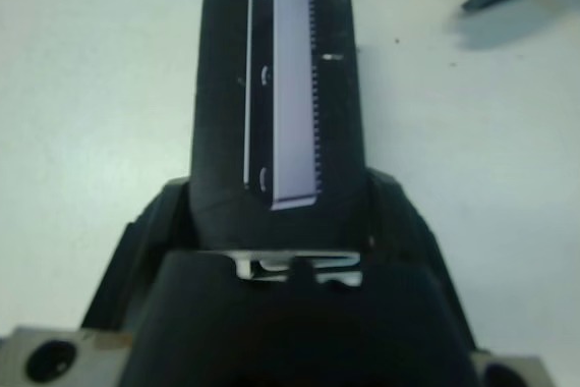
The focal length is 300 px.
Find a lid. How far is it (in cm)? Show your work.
Pixel: (275, 89)
Opposite edges: (196, 103), (359, 103)
Span in pixels = 359 - 196 = 163 px
True span ≈ 5.4 cm
Distance from the camera = focal length · true span / span in pixels = 300 · 5.4 / 163 = 9.9 cm
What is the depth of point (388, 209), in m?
0.09
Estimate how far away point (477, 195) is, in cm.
14.9
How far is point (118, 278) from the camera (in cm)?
6.9
